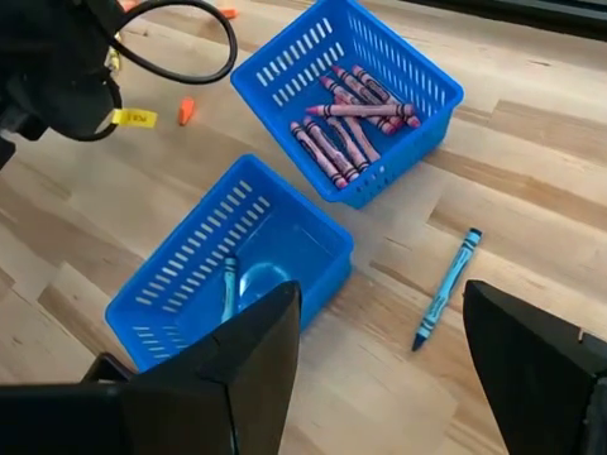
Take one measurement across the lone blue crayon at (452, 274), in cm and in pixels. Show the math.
Actual span ≈ 9.2 cm
Opposite edges: (413, 351), (476, 230)
Span in the image = √((476 − 413)² + (351 − 230)²) = 136 px
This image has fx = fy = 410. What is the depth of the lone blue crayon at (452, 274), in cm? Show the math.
Distance = focal length × actual span / span in the image = 410 × 9.2 / 136 = 27.7 cm
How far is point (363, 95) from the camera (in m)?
0.340
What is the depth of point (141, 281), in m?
0.287
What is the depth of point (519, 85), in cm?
31.4
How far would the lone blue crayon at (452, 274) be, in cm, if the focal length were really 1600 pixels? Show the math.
Distance = focal length × actual span / span in the image = 1600 × 9.2 / 136 = 108.2 cm
